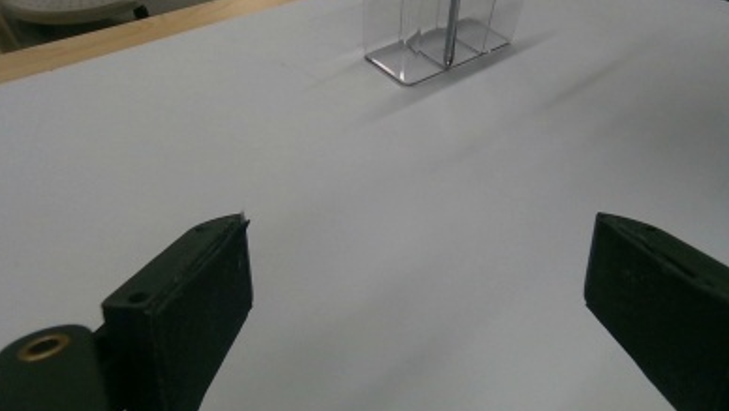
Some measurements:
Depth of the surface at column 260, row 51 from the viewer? I'd say 13.7in.
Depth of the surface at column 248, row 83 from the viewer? I'd say 12.5in.
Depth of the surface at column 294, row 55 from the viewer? I'd say 13.5in.
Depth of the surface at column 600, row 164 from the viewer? I'd say 10.2in.
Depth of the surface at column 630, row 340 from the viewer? I'd say 3.2in.
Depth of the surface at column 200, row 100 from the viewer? I'd say 12.0in.
